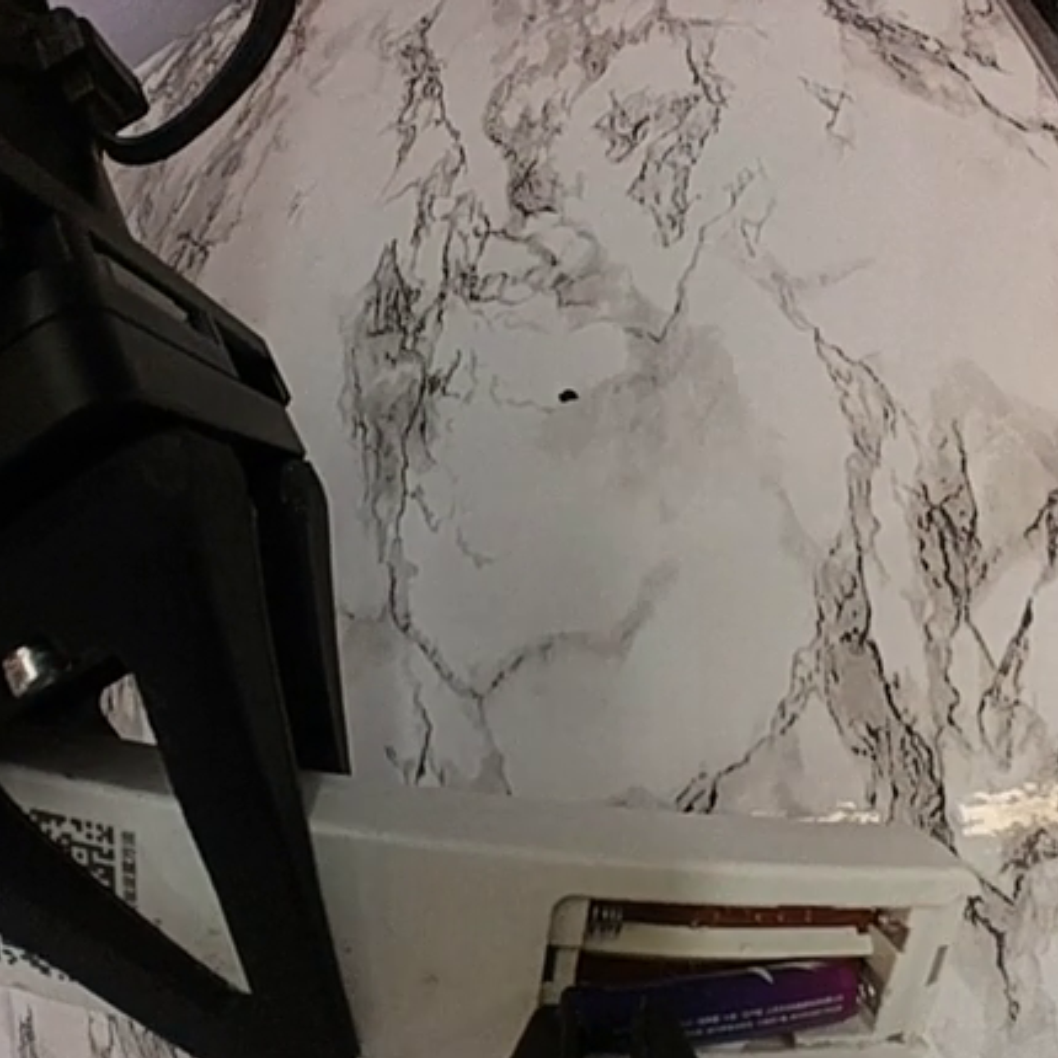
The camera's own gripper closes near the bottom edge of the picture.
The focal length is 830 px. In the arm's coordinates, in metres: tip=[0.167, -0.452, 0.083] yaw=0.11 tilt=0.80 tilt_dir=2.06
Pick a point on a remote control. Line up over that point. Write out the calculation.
Remote control: pixel (495, 874)
Spot straight below the gripper: (612, 1035)
Gap right in the image ~ -0.010 m
Gap up in the image ~ 0.021 m
Image right, in the arm's axes = (cos(yaw), sin(yaw)) = (cos(0.11), sin(0.11)) = (0.994, 0.110)
Image up, in the arm's axes = (-sin(yaw), cos(yaw)) = (-0.110, 0.994)
Move = gap right * image right + gap up * image up = -0.010 * (0.994, 0.110) + 0.021 * (-0.110, 0.994) = (-0.012, 0.020) m
New position = tip + move = (0.167, -0.452) + (-0.012, 0.020) = (0.155, -0.432) m
Distance to move = sqrt((-0.012)**2 + 0.020**2) = 0.023 m
Lined up before moving (within 0.02 m)? 0.023 >= 0.02, so no
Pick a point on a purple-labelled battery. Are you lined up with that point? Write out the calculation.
Purple-labelled battery: pixel (741, 997)
Spot straight below the gripper: (612, 1035)
Gap right in the image ~ 0.014 m
Gap up in the image ~ 0.003 m
Image right, in the arm's axes = (cos(yaw), sin(yaw)) = (cos(0.11), sin(0.11)) = (0.994, 0.110)
Image up, in the arm's axes = (-sin(yaw), cos(yaw)) = (-0.110, 0.994)
Move = gap right * image right + gap up * image up = 0.014 * (0.994, 0.110) + 0.003 * (-0.110, 0.994) = (0.014, 0.005) m
New position = tip + move = (0.167, -0.452) + (0.014, 0.005) = (0.181, -0.447) m
Distance to move = sqrt(0.014**2 + 0.005**2) = 0.015 m
Lined up (within 0.02 m)? 0.015 < 0.02, so yes
